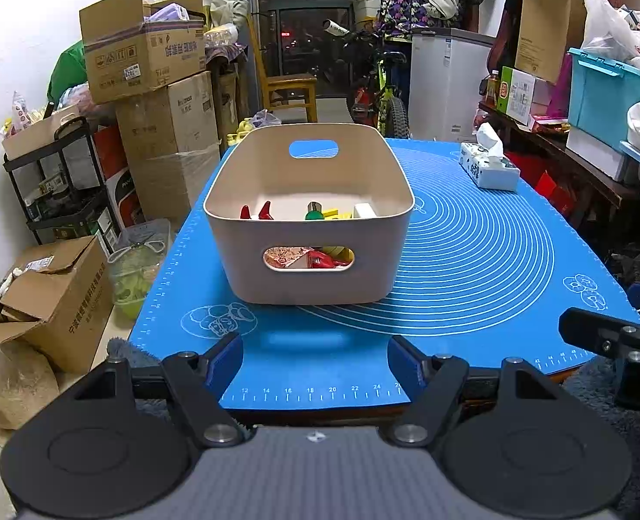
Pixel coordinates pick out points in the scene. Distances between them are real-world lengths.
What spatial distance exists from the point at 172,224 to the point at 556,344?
127.9 cm

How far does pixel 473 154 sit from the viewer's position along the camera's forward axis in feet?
1.881

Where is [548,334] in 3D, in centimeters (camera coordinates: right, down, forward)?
(26.0, 8.3, 29.3)

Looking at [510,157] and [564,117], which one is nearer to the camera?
[564,117]

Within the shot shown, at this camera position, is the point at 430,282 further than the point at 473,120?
No

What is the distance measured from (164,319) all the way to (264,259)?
145 mm

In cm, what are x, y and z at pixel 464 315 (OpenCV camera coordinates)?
(15.8, 6.1, 32.4)

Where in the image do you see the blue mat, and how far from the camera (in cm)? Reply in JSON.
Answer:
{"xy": [467, 261], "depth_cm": 39.4}

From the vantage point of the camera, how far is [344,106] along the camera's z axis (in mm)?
2856

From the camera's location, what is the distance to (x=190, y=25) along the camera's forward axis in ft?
2.967

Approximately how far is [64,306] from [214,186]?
2.288ft

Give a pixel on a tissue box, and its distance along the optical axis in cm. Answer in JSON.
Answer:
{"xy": [487, 166], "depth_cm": 53.1}

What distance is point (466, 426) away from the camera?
56 millimetres

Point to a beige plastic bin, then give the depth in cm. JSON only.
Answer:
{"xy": [308, 279], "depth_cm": 30.3}

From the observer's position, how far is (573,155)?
76.9cm

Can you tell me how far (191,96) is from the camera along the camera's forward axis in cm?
101.6

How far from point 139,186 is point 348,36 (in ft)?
3.987

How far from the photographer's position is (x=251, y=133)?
0.459 meters

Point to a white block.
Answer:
[363, 210]

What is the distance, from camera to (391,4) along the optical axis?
66.00 inches

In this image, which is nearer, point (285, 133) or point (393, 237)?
point (393, 237)
